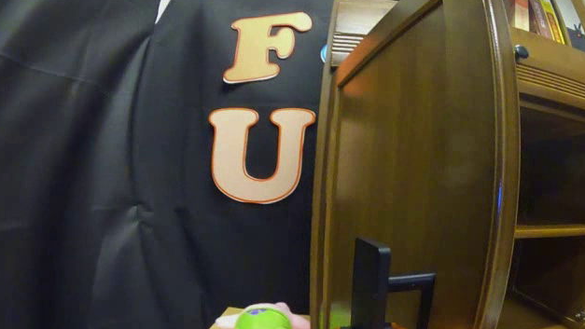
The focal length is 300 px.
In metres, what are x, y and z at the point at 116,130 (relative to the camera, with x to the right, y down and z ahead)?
(-0.532, -0.127, 0.775)

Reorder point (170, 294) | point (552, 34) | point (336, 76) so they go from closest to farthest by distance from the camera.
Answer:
point (336, 76) → point (552, 34) → point (170, 294)

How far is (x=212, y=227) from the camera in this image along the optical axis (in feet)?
2.813

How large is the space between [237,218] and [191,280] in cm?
29.0

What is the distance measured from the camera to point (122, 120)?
0.803m

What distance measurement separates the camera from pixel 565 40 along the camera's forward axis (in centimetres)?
42.7

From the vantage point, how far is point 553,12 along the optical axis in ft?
1.477

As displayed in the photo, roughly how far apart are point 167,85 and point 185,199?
427 millimetres

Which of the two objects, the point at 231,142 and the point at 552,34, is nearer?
the point at 552,34

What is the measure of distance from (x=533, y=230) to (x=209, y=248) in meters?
0.831

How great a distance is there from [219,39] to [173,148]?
0.438 m

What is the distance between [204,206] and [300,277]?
0.371m

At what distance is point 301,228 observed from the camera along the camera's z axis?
0.820 metres

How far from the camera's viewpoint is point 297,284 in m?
0.825

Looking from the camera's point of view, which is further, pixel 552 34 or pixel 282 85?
pixel 282 85

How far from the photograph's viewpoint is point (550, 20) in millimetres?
446

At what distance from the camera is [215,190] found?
86.0cm

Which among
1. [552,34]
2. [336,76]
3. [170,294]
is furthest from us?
[170,294]

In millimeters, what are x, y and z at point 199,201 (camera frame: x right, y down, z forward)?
(-285, 119, 867)

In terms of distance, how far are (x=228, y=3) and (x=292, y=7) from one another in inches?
10.75

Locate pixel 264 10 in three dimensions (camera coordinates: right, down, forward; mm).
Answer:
(-134, -631, 954)

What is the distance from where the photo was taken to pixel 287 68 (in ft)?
2.823
